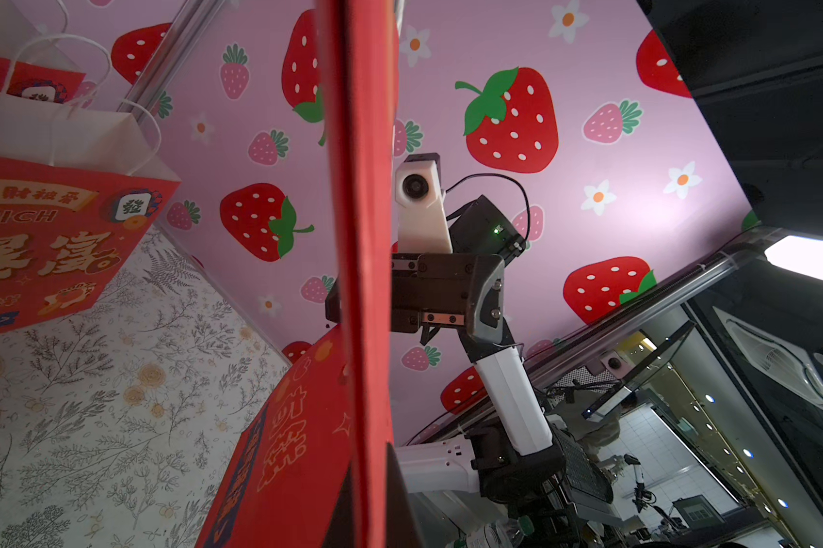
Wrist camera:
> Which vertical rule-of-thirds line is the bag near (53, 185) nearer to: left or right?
Left
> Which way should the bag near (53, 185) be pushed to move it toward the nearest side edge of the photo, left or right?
Left
